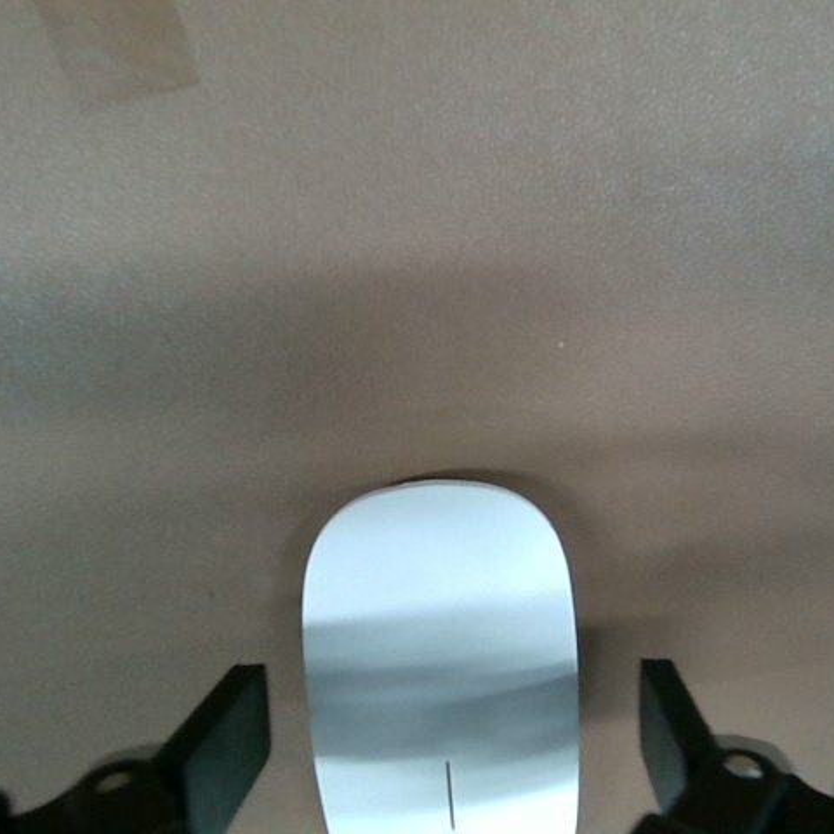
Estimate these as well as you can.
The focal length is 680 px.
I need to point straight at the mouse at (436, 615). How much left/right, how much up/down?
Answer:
3 mm to the left and 24 mm up.
